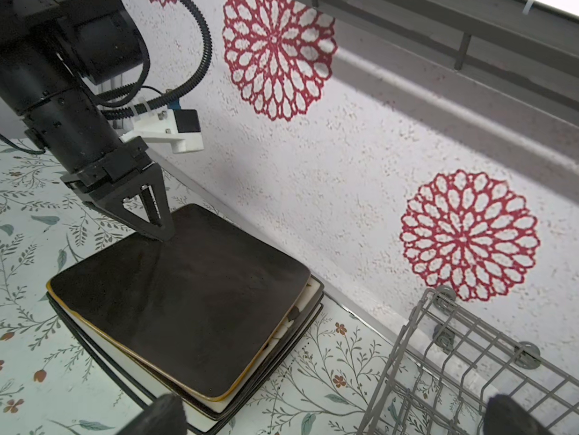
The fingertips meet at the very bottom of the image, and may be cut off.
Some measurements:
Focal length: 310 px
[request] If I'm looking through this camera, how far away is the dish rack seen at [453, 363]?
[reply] 44.8 centimetres
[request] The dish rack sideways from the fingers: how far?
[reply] right 17.1 centimetres
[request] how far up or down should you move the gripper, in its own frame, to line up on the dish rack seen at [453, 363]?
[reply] down 26.9 centimetres
